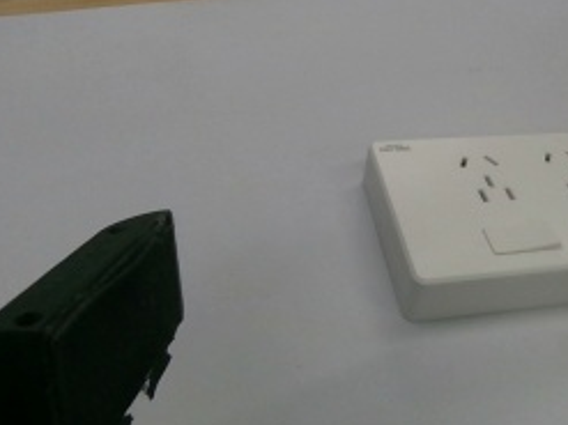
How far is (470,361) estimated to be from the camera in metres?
0.18

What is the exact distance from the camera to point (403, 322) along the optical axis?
0.19 m

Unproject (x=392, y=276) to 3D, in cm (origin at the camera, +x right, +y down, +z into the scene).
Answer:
(4.5, 2.6, 20.1)

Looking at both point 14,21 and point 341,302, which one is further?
point 14,21

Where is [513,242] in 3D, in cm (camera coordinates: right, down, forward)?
(9.0, 1.2, 18.6)

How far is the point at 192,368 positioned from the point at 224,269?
0.04 meters

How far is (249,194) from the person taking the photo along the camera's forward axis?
0.795 feet

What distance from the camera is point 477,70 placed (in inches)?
13.15

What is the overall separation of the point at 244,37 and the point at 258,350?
0.25 m

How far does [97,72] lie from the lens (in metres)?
0.32

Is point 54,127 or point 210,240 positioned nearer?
point 210,240

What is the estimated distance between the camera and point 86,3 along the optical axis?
1.468 ft

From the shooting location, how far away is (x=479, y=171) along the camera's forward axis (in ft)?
0.71

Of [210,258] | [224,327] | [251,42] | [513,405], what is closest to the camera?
[513,405]

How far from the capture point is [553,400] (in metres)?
0.17

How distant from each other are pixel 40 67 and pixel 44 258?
164 millimetres

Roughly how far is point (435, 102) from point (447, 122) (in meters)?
0.02

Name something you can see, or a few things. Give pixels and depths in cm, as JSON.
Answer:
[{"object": "strip", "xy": [564, 210], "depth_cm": 19.9}]
